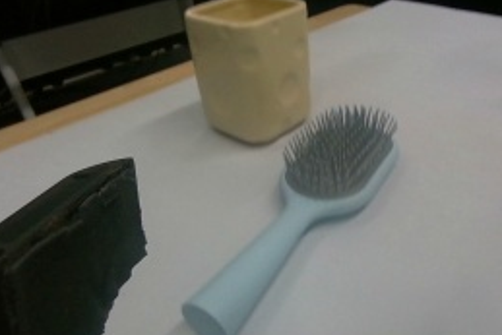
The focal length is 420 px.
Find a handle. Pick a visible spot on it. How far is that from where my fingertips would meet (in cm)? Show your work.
Where the fingertips would meet: at (346, 185), depth ≈ 11.2 cm
Handle: at (221, 304), depth ≈ 20.8 cm
Ahead = object depth - fingertip depth = 20.8 - 11.2 = 9.6 cm
Right of the fingertips ≈ -5.2 cm
Down from the fingertips ≈ 6.5 cm
Straight-line distance = √(ahead² + right² + down²) = √(9.6² + (-5.2)² + 6.5²) = 12.7 cm
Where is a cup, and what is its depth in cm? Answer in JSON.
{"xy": [247, 28], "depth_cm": 31.6}
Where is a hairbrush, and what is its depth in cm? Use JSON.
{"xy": [340, 152], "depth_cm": 30.7}
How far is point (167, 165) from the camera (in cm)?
35.9
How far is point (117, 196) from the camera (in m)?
0.081
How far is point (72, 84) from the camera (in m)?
1.993
